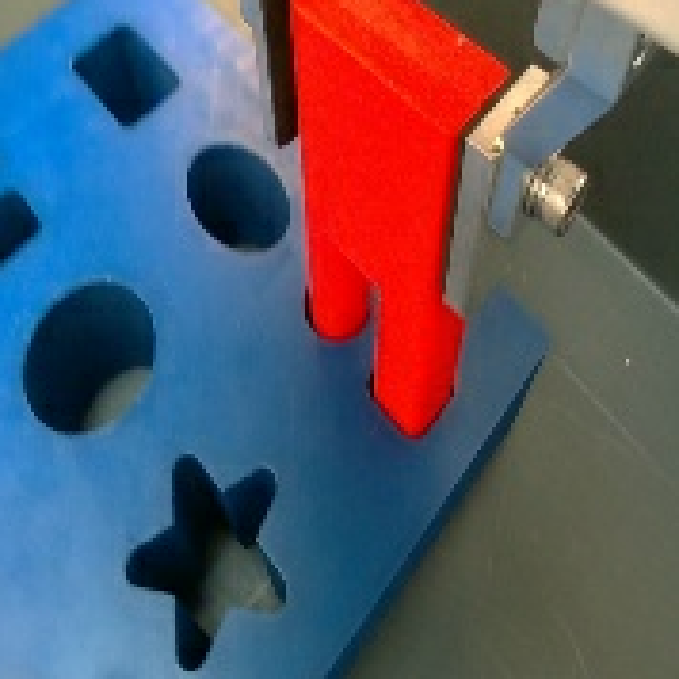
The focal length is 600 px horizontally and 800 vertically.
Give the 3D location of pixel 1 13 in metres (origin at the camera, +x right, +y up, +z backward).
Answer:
(-0.192, 0.139, -0.333)

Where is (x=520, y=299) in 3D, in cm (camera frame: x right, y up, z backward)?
(8.1, 1.3, -26.4)

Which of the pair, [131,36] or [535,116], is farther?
[131,36]

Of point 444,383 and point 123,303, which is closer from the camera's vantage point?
point 444,383

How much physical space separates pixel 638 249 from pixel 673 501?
3.39 inches

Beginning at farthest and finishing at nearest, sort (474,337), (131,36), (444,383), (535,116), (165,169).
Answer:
(131,36) → (165,169) → (474,337) → (444,383) → (535,116)

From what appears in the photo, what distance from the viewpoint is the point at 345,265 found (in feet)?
0.57

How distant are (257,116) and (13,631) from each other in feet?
0.52

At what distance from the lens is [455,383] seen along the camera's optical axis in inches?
7.65

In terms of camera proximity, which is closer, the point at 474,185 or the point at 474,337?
the point at 474,185

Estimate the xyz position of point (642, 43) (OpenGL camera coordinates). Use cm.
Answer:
(4.5, 3.3, -8.5)

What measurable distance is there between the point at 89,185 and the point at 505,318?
0.518 feet

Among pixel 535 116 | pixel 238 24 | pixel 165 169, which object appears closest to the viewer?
pixel 535 116

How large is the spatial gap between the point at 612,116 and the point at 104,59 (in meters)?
0.22

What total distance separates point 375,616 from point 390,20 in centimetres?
12.8

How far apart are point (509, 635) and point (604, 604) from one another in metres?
0.04

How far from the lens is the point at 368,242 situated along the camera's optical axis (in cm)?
14.7

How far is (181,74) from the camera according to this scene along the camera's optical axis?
246 millimetres

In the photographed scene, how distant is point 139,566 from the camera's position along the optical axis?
179mm

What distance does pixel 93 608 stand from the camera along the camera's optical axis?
0.17 meters

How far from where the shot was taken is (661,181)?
245 mm

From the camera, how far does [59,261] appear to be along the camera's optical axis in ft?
0.70

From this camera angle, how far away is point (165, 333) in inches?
7.93
